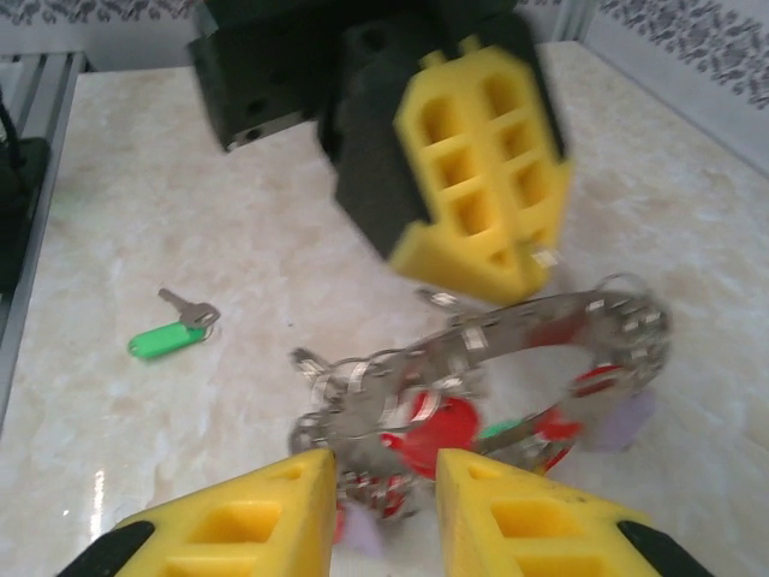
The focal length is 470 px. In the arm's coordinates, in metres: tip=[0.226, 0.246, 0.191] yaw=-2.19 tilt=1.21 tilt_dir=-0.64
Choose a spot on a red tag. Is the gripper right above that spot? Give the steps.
Red tag: pixel (439, 426)
Where the gripper would land: below the picture
Offset right in the picture ≈ 0.017 m
Offset up in the picture ≈ 0.028 m
Picture right, in the arm's axes = (cos(yaw), sin(yaw)) = (cos(-2.19), sin(-2.19)) = (-0.580, -0.814)
Picture up, in the arm's axes = (-sin(yaw), cos(yaw)) = (0.814, -0.580)
Move = offset right × picture right + offset up × picture up = 0.017 × (-0.580, -0.814) + 0.028 × (0.814, -0.580) = (0.013, -0.030) m
New position = tip + move = (0.226, 0.246) + (0.013, -0.030) = (0.239, 0.216) m
Distance to move = √(0.013² + (-0.030)²) = 0.033 m
Lined up (within 0.02 m)? 0.033 ≥ 0.02, so no
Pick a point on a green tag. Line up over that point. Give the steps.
Green tag: pixel (170, 340)
Where the gripper would land: below the picture
Offset right in the picture ≈ -0.131 m
Offset up in the picture ≈ 0.155 m
Picture right, in the arm's axes = (cos(yaw), sin(yaw)) = (cos(-2.19), sin(-2.19)) = (-0.580, -0.814)
Picture up, in the arm's axes = (-sin(yaw), cos(yaw)) = (0.814, -0.580)
Move = offset right × picture right + offset up × picture up = -0.131 × (-0.580, -0.814) + 0.155 × (0.814, -0.580) = (0.202, 0.017) m
New position = tip + move = (0.226, 0.246) + (0.202, 0.017) = (0.428, 0.263) m
Distance to move = √(0.202² + 0.017²) = 0.203 m
Already lined up (within 0.02 m)? 0.203 ≥ 0.02, so no
